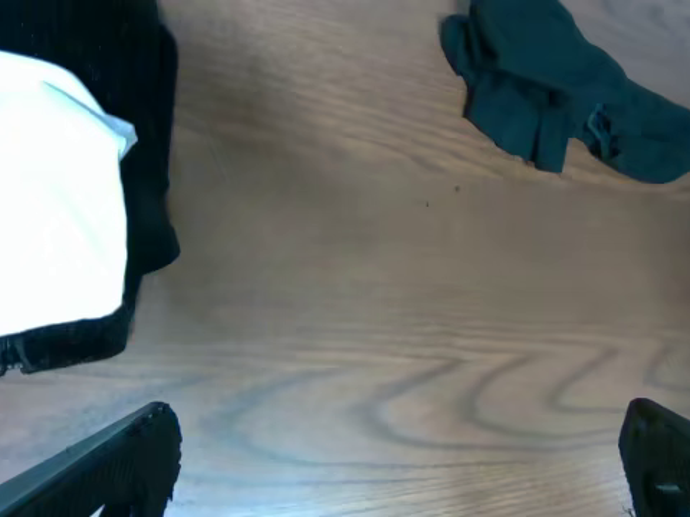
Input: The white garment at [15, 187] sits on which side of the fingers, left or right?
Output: left
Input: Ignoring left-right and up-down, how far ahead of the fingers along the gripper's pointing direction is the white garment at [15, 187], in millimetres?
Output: Roughly 149 millimetres ahead of the tips.
